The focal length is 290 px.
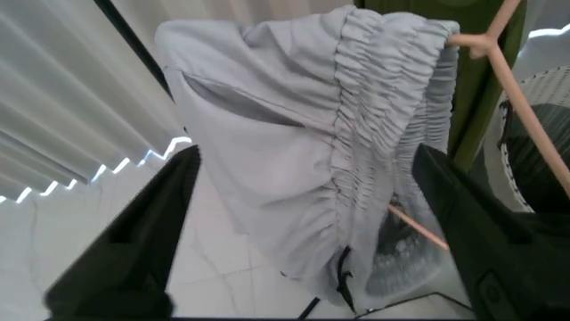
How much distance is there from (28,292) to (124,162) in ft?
2.630

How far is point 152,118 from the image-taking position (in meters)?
1.578

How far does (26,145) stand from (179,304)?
1139 mm

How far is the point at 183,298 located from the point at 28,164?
1.194 metres

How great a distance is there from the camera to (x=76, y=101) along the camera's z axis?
52.72 inches

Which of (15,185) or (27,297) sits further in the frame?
(15,185)

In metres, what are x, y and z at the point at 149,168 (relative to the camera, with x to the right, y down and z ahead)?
(-0.801, 0.035, 1.719)

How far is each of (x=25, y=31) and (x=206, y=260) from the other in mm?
1137

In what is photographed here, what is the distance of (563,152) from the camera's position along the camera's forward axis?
98.2 centimetres

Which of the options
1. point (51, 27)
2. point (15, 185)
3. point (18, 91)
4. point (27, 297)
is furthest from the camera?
point (15, 185)

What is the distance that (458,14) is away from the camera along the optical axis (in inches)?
19.36

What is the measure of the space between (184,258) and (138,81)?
0.855 meters

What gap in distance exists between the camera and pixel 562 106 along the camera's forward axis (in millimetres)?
943

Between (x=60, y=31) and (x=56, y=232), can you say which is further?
(x=56, y=232)

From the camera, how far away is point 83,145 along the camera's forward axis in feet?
5.167

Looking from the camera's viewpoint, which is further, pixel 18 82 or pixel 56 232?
pixel 56 232

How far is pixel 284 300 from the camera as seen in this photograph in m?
1.142

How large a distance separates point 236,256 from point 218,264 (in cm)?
8.8

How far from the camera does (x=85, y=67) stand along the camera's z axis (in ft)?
4.027

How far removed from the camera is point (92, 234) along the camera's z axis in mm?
1563

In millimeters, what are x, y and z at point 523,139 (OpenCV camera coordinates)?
(885, -84, 1058)

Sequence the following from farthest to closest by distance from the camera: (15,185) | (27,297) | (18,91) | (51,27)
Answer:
(15,185) → (27,297) → (18,91) → (51,27)

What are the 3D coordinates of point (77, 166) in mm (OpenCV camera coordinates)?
(-1214, 24, 1691)
